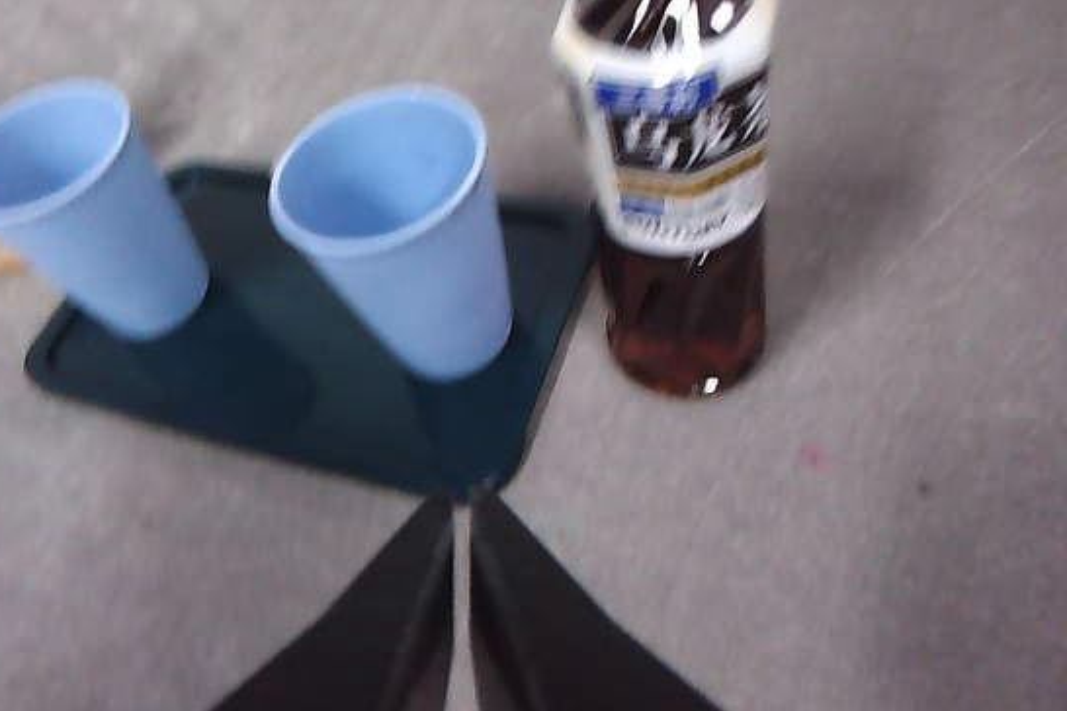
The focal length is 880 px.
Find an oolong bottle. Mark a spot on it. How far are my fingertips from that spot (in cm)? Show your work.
Where the fingertips would meet: at (464, 517), depth ~ 12.3 cm
Oolong bottle: at (675, 133), depth ~ 24.7 cm
Forward = object depth - fingertip depth = 24.7 - 12.3 = 12.4 cm
Right of the fingertips ~ 6.0 cm
Down from the fingertips ~ -7.8 cm
Total distance = sqrt(forward**2 + right**2 + down**2) = sqrt(12.4**2 + 6.0**2 + (-7.8)**2) = 15.8 cm
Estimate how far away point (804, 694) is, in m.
0.29
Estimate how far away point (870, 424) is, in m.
0.34
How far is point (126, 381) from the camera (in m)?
0.43
